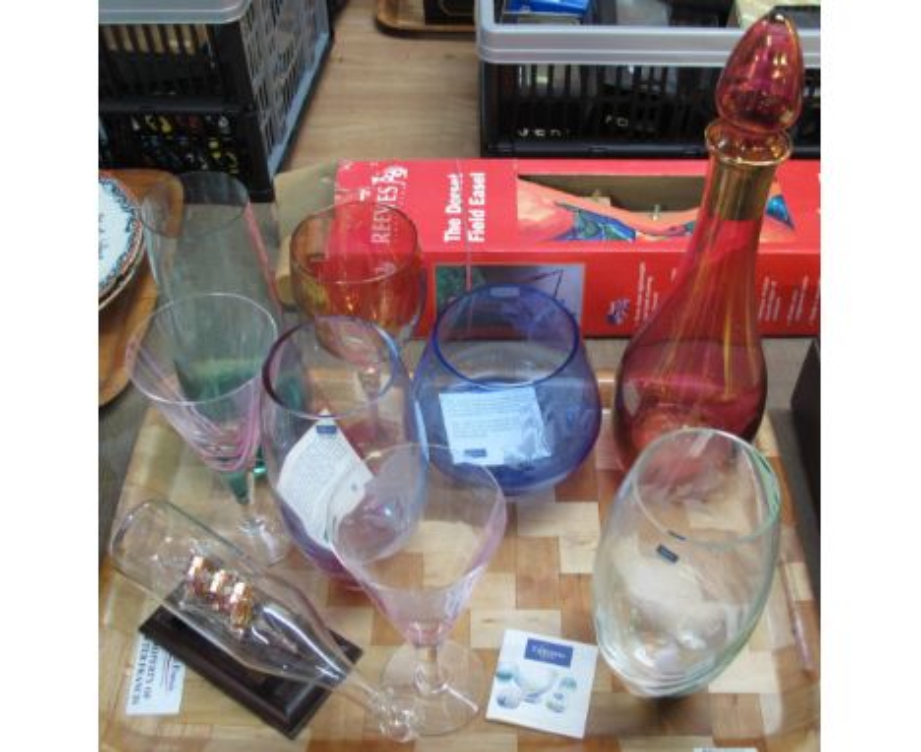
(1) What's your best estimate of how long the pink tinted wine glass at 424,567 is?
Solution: My estimate is 198 millimetres.
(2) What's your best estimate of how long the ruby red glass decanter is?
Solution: My estimate is 337 millimetres.
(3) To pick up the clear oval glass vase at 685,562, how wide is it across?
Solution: 113 millimetres, roughly.
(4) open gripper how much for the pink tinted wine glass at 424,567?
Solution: It's about 95 millimetres across.
